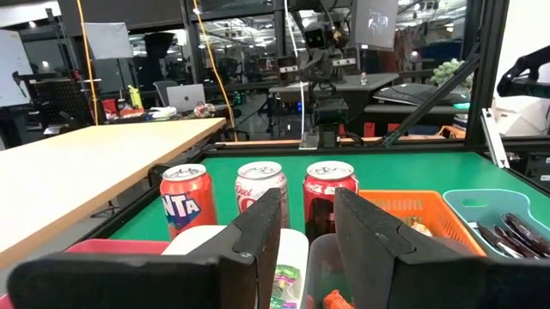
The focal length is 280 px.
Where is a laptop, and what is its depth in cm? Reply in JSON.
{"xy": [186, 95], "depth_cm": 238.2}
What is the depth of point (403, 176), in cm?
58.6
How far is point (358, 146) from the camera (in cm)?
75.3
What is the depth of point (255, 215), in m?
0.082
